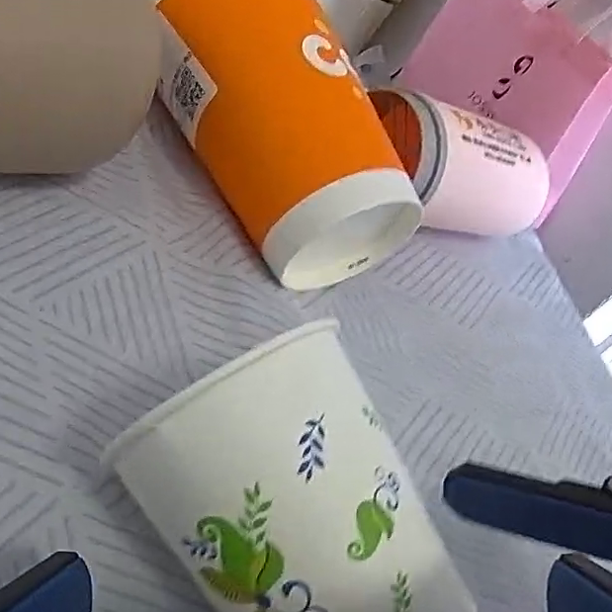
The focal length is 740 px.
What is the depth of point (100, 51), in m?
0.194
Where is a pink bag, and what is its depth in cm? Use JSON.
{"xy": [503, 56], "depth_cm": 90.7}
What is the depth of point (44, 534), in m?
0.170
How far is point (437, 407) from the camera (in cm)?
28.3
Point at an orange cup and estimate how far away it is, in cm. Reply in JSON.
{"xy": [262, 87], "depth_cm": 24.3}
